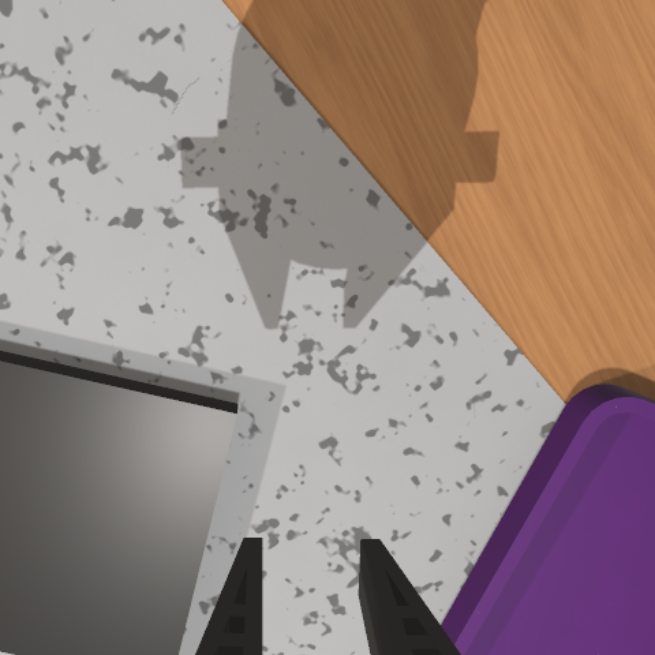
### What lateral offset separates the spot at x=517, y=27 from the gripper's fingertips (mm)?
64 mm to the right

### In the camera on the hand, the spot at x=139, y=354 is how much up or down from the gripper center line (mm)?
19 mm up

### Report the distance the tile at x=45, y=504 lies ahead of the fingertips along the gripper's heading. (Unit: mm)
75 mm

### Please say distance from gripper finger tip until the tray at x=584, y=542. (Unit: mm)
141 mm

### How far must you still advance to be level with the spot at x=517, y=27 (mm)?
91 mm

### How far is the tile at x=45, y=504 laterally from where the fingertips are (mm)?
83 mm to the left

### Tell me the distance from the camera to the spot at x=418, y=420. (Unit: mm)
216 mm

